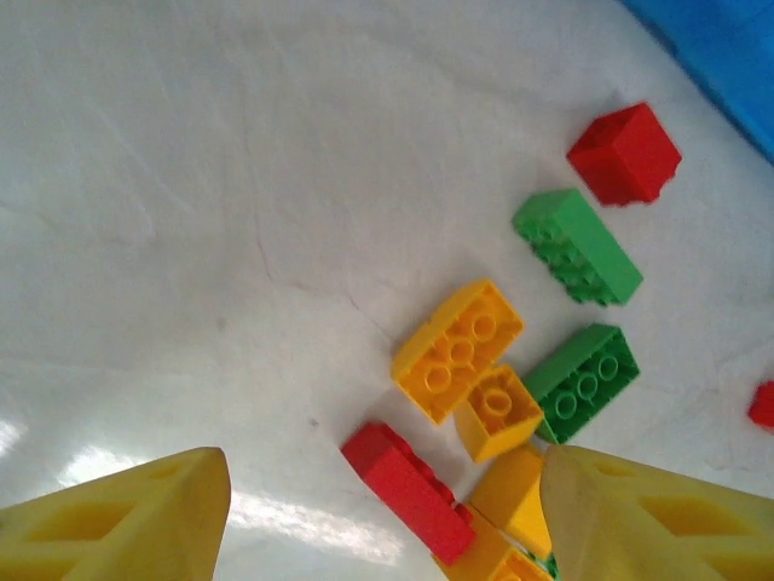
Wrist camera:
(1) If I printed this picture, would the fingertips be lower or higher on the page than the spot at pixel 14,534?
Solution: The fingertips are higher in the picture.
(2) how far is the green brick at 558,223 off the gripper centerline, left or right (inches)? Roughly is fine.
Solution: 3 in to the right, approximately.
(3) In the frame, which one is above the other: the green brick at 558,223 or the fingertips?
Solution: The green brick at 558,223 appears above the fingertips in the frame.
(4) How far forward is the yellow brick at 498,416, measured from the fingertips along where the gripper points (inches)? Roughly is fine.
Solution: Estimated 4 in.
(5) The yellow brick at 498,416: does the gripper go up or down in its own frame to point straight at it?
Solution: Move the gripper down.
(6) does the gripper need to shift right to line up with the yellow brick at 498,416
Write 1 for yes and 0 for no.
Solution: 1
